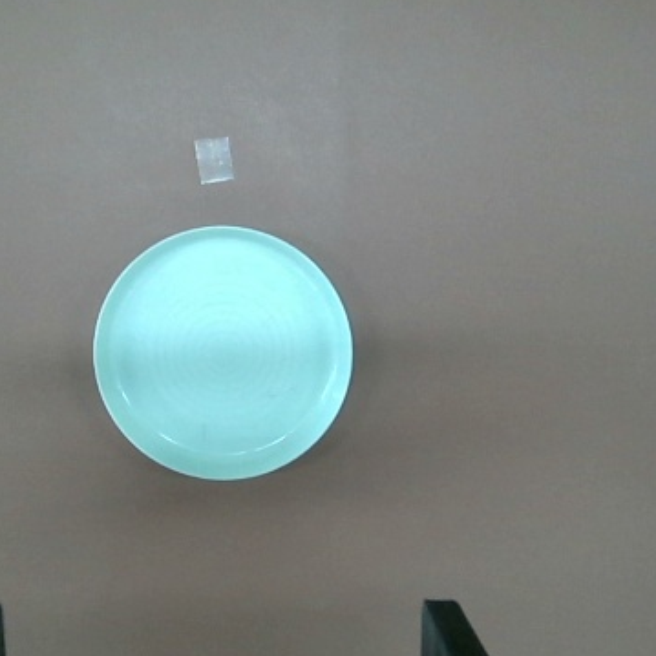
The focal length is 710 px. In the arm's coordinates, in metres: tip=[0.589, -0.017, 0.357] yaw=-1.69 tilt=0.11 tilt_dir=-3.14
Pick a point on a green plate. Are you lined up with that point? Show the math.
Green plate: pixel (223, 353)
Where the gripper would land: (236, 337)
Error right in the picture ≈ -0.010 m
Error up in the picture ≈ -0.011 m
Picture right, in the arm's axes = (cos(yaw), sin(yaw)) = (cos(-1.69), sin(-1.69)) = (-0.119, -0.993)
Picture up, in the arm's axes = (-sin(yaw), cos(yaw)) = (0.993, -0.119)
Move = error right * picture right + error up * picture up = -0.010 * (-0.119, -0.993) + (-0.011) * (0.993, -0.119) = (-0.010, 0.011) m
New position = tip + move = (0.589, -0.017) + (-0.010, 0.011) = (0.579, -0.006) m
Length of the move = sqrt((-0.010)^2 + 0.011^2) = 0.015 m
Lined up (within 0.02 m)? 0.015 < 0.02, so yes
